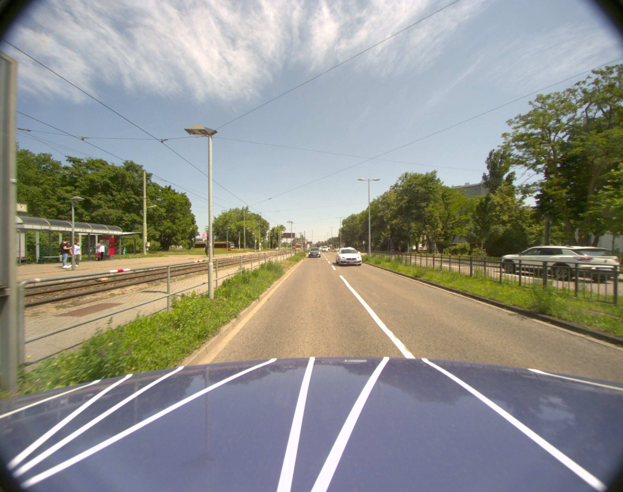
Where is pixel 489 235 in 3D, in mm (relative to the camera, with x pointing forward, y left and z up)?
(22463, -18104, 1342)

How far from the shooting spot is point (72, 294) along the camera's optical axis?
2.39 m

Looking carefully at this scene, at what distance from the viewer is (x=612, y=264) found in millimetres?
8356

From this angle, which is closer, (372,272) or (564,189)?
(372,272)

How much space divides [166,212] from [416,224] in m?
56.1

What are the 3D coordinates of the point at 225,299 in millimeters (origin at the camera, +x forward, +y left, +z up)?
(5493, 2202, -1290)

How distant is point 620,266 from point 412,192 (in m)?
35.8

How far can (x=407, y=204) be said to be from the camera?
135 ft

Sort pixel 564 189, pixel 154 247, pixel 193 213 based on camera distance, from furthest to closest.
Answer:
pixel 193 213, pixel 154 247, pixel 564 189

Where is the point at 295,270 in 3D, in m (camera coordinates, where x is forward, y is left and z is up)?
(15.54, 1.22, -1.58)

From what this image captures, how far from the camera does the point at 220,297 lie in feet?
18.2

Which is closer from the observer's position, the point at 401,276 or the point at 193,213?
the point at 401,276

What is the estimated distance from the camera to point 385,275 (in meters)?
12.5

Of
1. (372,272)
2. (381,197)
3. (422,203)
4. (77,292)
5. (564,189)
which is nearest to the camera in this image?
(77,292)

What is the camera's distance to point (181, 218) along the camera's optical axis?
4719cm

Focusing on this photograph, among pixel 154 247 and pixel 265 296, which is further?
pixel 154 247

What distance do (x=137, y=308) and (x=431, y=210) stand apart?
41.2 m

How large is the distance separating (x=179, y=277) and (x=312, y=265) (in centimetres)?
1062

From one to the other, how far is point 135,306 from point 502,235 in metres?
32.3

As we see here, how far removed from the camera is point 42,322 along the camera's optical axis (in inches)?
177

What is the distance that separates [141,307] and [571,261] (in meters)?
16.1

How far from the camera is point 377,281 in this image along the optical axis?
10226 mm

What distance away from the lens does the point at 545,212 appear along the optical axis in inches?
879
